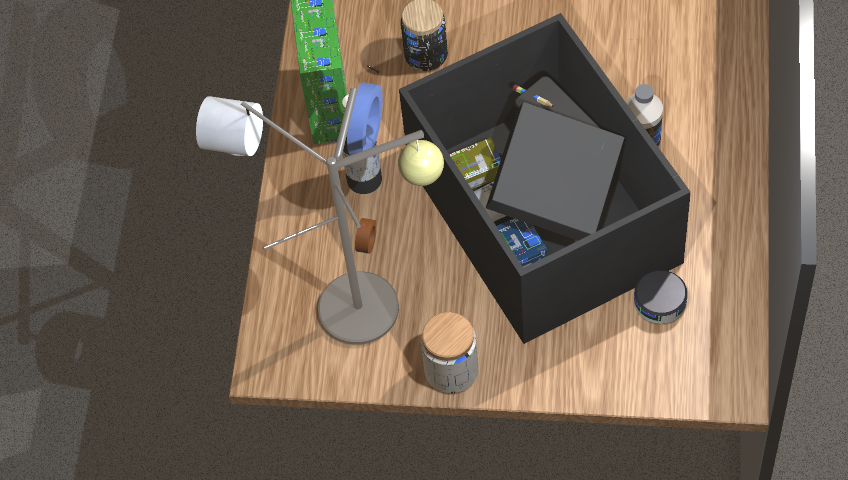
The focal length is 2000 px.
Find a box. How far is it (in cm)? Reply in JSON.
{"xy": [320, 67], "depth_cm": 326.1}
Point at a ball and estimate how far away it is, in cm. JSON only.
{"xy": [420, 163], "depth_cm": 287.2}
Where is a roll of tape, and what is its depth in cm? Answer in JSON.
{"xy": [365, 236], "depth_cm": 285.3}
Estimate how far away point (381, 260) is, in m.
3.312
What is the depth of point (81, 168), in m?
4.188
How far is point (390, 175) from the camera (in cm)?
339.7
